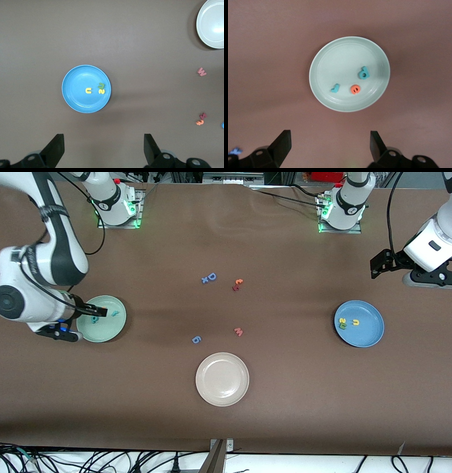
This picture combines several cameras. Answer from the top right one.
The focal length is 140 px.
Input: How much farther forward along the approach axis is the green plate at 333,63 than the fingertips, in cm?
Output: 17.8
